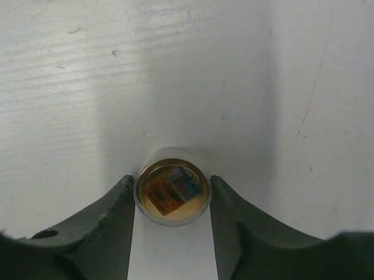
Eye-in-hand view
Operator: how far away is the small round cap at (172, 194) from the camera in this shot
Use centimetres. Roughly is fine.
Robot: Approx. 14 cm
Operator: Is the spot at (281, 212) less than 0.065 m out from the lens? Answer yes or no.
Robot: No
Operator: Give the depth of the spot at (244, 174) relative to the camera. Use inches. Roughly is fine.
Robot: Approx. 6 in
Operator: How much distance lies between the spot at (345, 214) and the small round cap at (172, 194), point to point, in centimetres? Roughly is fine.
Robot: Approx. 10 cm
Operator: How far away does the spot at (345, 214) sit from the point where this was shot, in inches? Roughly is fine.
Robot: Approx. 6 in
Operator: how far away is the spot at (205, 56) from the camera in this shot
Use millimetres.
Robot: Approx. 134 mm
